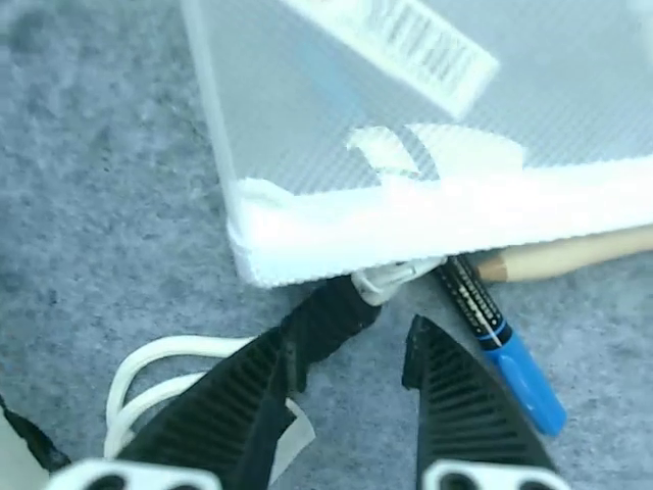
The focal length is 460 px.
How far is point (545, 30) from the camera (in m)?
0.112
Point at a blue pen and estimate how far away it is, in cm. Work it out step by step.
Pixel: (502, 344)
Opposite edges: (487, 357), (518, 336)
Size in the image = sqrt((518 - 487)**2 + (357 - 336)**2) = 37 px
True size ~ 1.1 cm
Depth = focal length * true size / size in the image = 460 * 1.1 / 37 = 13.7 cm
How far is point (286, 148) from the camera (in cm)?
12.4
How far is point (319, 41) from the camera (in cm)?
11.2
